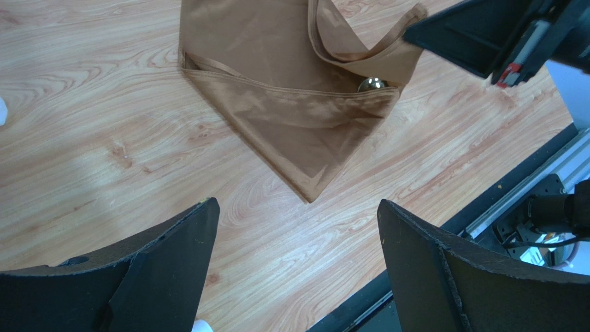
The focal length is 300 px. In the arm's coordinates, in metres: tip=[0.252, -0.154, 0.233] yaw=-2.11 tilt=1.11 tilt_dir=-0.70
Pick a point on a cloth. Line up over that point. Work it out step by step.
Cloth: at (277, 61)
Spot straight below the gripper: (238, 221)
Offset right in the image ≈ 0.040 m
Offset up in the image ≈ 0.216 m
Image right, in the arm's axes = (cos(yaw), sin(yaw)) = (cos(-2.11), sin(-2.11)) = (-0.513, -0.858)
Image up, in the arm's axes = (-sin(yaw), cos(yaw)) = (0.858, -0.513)
Move = offset right · image right + offset up · image up = 0.040 · (-0.513, -0.858) + 0.216 · (0.858, -0.513) = (0.165, -0.145) m
Goal = tip + move = (0.252, -0.154) + (0.165, -0.145) = (0.417, -0.299) m
Distance to move = √(0.165² + (-0.145)²) = 0.220 m
Lined up before the move (within 0.02 m)? 0.220 ≥ 0.02, so no
